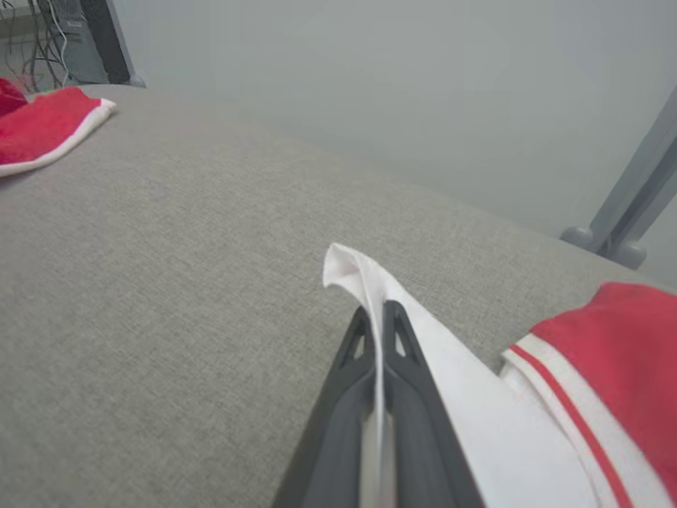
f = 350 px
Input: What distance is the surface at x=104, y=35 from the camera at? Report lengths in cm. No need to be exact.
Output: 127 cm
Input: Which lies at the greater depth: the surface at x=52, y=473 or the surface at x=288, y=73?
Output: The surface at x=288, y=73
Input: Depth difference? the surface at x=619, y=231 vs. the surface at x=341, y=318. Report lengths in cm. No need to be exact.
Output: 29 cm
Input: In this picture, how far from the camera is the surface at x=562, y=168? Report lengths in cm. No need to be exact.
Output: 45 cm
